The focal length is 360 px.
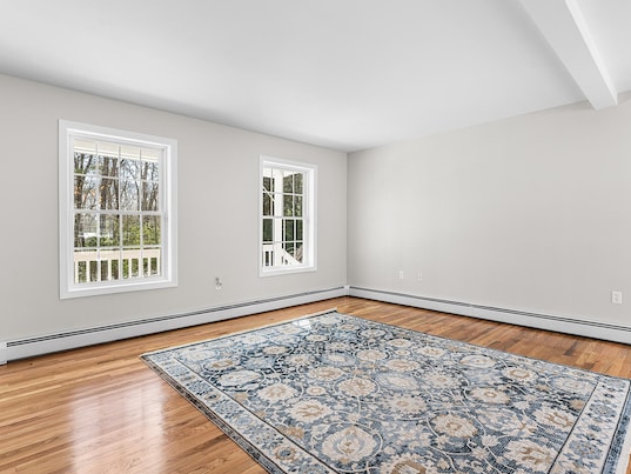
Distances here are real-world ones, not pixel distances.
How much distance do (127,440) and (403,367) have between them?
2025 mm

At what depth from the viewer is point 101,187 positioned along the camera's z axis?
4105 mm

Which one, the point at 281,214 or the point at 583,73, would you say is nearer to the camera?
the point at 583,73

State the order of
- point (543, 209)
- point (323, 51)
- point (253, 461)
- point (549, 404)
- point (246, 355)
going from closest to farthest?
1. point (253, 461)
2. point (549, 404)
3. point (323, 51)
4. point (246, 355)
5. point (543, 209)

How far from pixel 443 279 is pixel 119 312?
4.16 metres

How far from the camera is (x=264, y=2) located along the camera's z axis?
2.27 meters

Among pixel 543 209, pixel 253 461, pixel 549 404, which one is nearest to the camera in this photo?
pixel 253 461

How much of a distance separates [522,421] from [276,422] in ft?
4.89

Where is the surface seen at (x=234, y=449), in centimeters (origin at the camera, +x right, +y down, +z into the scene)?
(-43, 115, 197)

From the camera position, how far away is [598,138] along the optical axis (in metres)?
3.74

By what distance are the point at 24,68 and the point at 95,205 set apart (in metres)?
1.38

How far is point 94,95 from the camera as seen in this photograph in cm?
388

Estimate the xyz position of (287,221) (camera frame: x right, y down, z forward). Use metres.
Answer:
(-0.44, -0.25, 5.86)

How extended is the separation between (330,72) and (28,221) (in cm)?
317

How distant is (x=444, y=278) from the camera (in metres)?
5.13

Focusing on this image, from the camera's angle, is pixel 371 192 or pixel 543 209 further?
pixel 371 192

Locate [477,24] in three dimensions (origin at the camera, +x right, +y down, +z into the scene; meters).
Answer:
(1.14, -1.49, 2.43)

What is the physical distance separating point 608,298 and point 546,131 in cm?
201

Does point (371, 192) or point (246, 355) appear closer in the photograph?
point (246, 355)

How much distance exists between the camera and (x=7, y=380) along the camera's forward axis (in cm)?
301

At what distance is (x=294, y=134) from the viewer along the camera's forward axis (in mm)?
5336

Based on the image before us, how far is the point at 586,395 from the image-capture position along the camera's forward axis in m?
2.41

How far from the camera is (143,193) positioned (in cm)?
440
